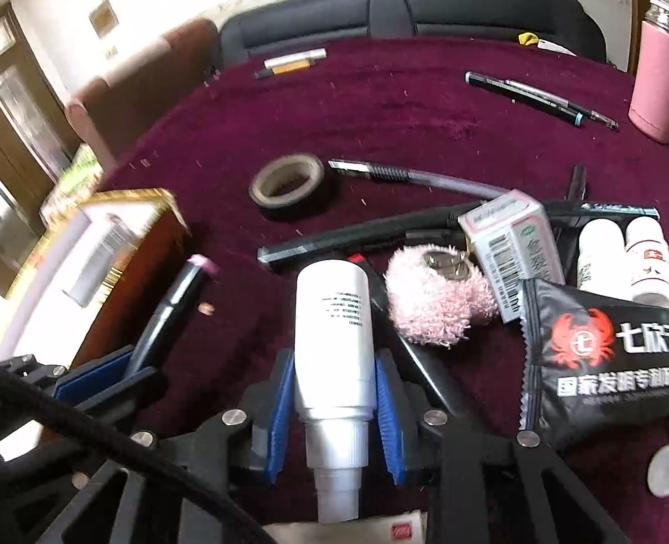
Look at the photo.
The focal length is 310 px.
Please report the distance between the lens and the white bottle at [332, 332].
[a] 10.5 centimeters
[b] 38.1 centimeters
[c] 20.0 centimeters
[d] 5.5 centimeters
a
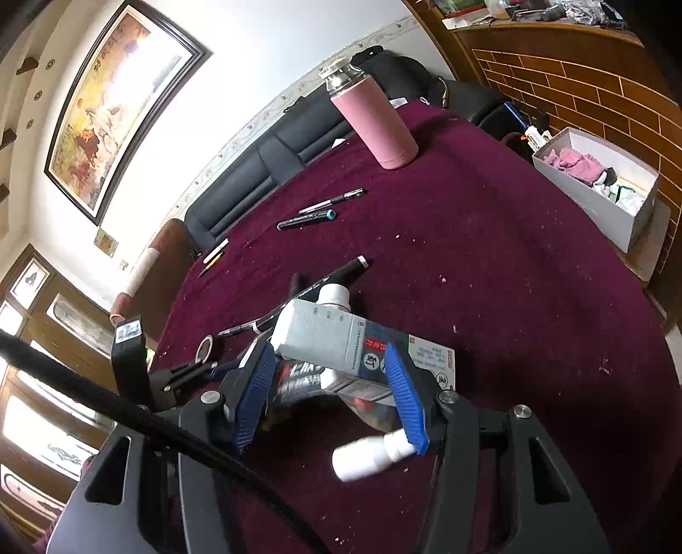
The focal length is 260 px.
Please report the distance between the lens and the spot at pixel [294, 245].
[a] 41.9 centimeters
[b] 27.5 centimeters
a
